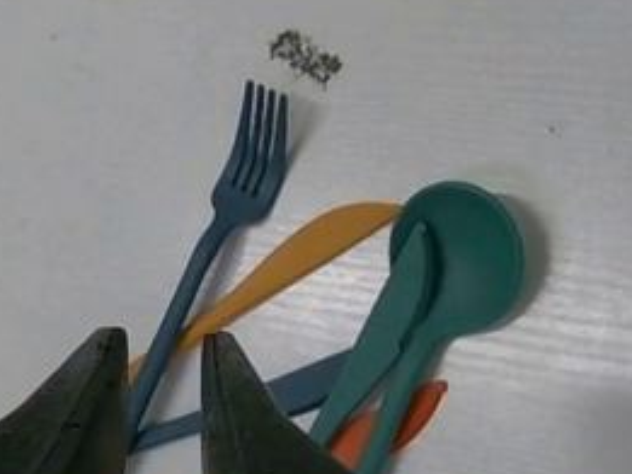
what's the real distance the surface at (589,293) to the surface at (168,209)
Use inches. Looks like 5.8 inches.
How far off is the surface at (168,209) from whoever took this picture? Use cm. Its depth is about 34.3 centimetres.
